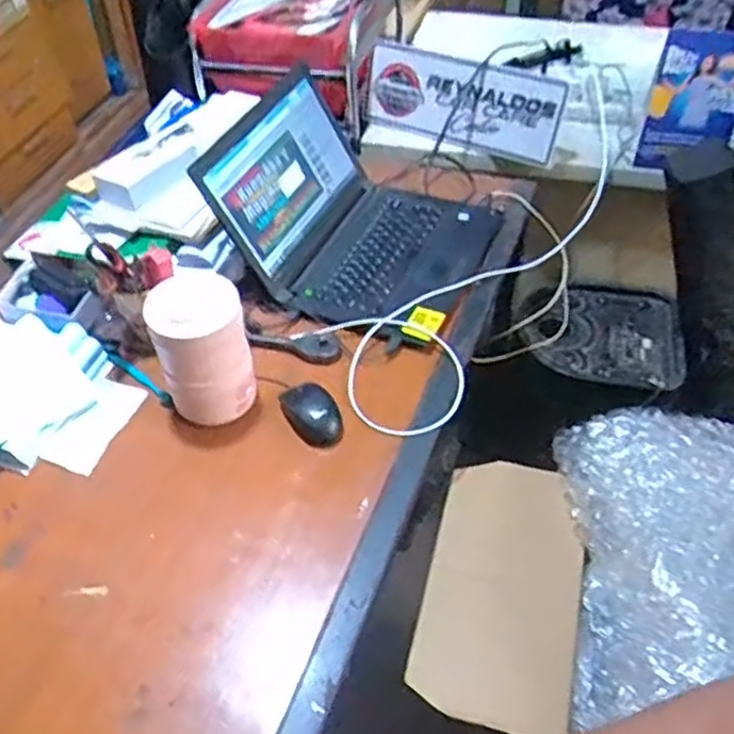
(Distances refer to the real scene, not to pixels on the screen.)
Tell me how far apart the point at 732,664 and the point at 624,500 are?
0.21m

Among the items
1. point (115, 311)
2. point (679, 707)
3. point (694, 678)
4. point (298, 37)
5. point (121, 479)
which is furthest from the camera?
point (298, 37)

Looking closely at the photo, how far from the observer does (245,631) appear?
29.49 inches

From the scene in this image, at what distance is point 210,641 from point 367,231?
2.313ft

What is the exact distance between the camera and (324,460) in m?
0.91

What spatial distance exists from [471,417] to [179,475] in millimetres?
819

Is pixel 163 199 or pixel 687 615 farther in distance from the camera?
pixel 163 199

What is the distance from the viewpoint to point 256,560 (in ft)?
2.64

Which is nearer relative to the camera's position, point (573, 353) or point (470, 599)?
point (470, 599)

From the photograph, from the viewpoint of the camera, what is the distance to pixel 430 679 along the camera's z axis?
82.0cm

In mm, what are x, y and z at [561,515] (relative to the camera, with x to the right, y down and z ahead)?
(259, 199, 971)

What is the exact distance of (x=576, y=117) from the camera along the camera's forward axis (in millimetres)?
1407

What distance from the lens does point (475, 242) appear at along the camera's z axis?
1209mm

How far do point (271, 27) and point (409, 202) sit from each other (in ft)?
1.55

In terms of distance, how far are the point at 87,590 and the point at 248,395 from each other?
0.32 m

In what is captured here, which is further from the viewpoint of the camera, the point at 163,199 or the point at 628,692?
the point at 163,199

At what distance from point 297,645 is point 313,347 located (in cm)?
43.7

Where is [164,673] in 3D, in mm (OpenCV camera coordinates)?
(-210, 318, 712)

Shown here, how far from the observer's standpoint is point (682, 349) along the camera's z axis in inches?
58.23

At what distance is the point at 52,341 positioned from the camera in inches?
41.08

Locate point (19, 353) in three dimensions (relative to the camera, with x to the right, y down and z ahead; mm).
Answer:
(-518, -21, 1038)

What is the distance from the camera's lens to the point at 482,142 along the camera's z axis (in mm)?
1412

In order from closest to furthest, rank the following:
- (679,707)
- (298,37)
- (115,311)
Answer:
(679,707) → (115,311) → (298,37)
